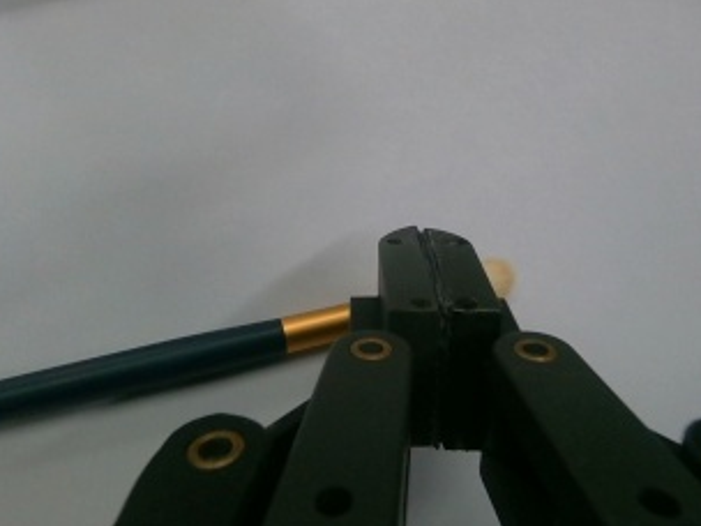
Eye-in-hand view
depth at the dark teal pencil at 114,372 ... 0.098m
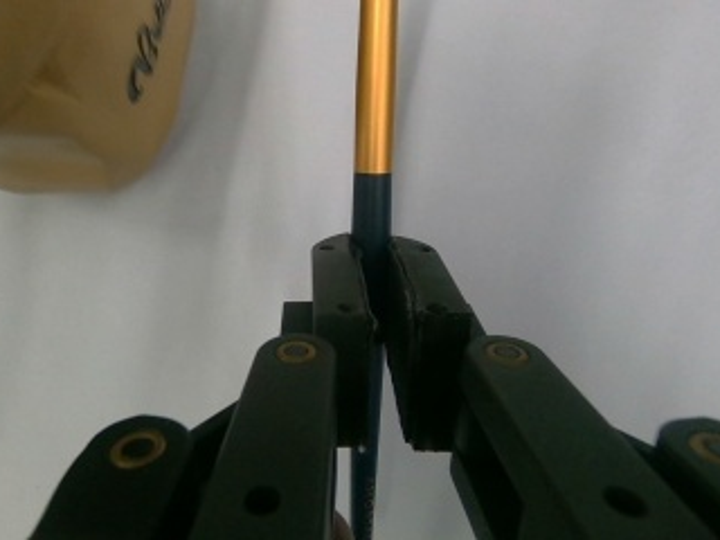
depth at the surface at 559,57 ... 0.134m
